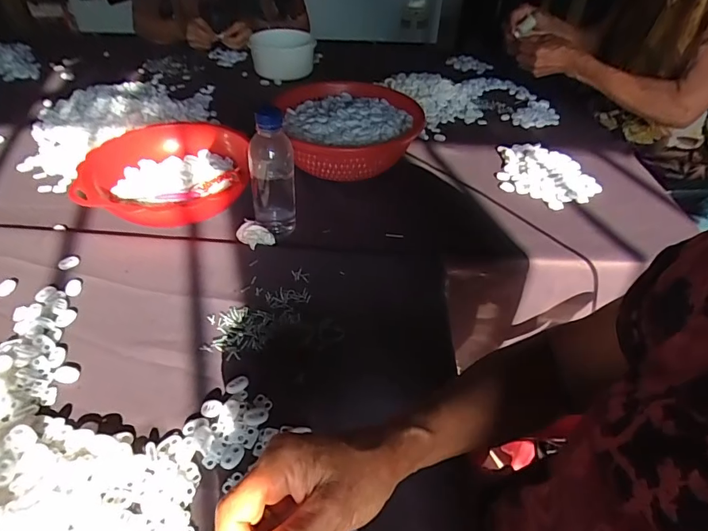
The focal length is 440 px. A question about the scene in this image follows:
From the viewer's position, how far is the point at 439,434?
300 mm

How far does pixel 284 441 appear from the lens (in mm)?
255

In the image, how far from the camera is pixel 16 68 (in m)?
1.054

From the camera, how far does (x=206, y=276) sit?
1.781 feet

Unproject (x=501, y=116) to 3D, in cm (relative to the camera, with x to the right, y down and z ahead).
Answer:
(31.8, -32.1, 95.0)

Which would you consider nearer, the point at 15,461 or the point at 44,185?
the point at 15,461

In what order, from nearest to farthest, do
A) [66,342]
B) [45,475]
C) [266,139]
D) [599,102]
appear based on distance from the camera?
[45,475] < [66,342] < [266,139] < [599,102]

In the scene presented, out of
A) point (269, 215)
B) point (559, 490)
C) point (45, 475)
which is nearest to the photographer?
point (559, 490)

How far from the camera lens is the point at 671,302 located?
0.269 meters

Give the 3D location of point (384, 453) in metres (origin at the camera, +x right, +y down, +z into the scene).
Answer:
(0.018, 0.112, 0.264)

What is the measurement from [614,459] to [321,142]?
57.3cm

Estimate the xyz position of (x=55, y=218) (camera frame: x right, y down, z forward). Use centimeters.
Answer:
(-43.1, -6.8, 63.8)

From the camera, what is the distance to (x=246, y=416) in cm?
40.4

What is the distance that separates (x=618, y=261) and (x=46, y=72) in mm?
1256

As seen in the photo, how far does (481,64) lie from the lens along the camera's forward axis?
1.134m

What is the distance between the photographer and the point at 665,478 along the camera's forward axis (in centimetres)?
19.8

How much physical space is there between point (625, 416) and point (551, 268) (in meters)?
0.418

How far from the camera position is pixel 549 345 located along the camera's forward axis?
0.365m

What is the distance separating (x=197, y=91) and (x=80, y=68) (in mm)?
311

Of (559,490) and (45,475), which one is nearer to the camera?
(559,490)

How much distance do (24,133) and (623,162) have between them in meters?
1.131

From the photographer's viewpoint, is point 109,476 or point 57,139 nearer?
point 109,476

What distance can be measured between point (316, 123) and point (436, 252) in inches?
11.41
